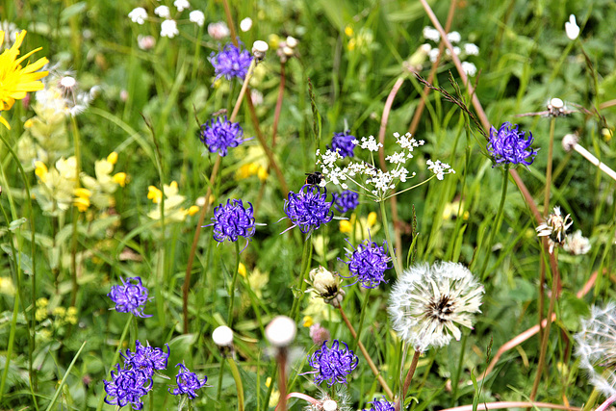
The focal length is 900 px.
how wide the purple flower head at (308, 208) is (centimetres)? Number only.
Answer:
2.8
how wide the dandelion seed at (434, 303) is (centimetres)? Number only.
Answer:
4.6
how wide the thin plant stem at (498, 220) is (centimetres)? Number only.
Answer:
0.2
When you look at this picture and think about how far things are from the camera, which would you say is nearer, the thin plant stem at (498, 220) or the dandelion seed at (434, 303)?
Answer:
dandelion seed
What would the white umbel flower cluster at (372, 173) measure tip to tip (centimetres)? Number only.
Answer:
6.2
